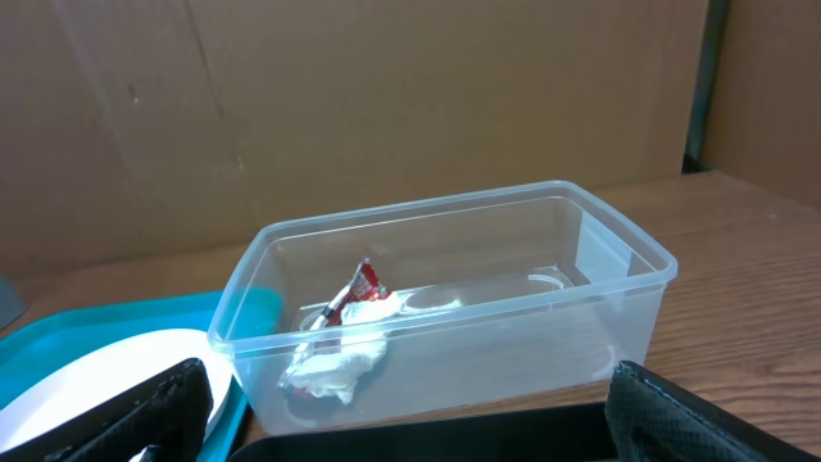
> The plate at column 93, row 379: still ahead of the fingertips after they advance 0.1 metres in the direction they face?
Yes
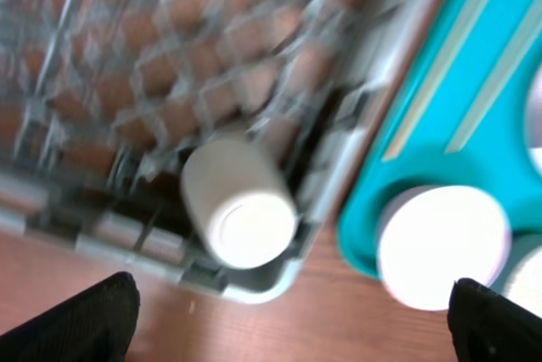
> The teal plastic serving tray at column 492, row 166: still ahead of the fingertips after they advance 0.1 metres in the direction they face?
Yes
